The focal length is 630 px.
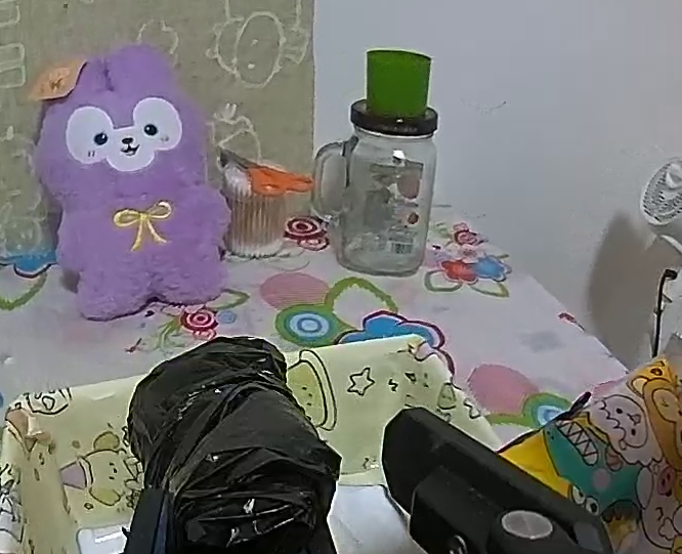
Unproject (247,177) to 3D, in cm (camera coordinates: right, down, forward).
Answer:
(-7.9, -8.6, 53.8)

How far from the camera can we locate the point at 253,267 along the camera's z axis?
54.7cm

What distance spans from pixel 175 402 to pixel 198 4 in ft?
1.555

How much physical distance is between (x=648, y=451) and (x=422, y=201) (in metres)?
0.418

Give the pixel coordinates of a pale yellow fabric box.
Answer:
(52, 512)

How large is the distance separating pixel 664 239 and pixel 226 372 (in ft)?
2.301

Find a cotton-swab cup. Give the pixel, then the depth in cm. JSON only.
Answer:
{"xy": [257, 210], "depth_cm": 54.2}

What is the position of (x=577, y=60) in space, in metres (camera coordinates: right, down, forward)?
(0.291, -0.261, 0.694)

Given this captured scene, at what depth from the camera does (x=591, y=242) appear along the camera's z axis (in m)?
0.846

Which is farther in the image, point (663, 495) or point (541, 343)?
point (541, 343)

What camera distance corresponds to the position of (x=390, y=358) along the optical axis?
0.988 ft

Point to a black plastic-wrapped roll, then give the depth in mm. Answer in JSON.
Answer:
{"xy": [231, 502], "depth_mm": 97}

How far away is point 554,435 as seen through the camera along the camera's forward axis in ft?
0.369

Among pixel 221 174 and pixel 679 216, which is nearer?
pixel 221 174

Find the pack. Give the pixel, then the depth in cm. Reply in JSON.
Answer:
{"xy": [641, 481], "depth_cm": 11.4}

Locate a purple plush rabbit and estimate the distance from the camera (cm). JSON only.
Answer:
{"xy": [129, 184], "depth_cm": 44.8}

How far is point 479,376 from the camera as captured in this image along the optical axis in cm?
44.0

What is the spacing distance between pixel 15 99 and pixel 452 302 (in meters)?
0.415

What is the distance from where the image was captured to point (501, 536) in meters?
0.072

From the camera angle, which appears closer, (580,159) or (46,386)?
(46,386)

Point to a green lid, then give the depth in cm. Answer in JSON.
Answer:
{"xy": [398, 85], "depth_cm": 48.2}

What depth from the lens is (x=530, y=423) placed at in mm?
401

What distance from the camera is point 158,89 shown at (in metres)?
0.485
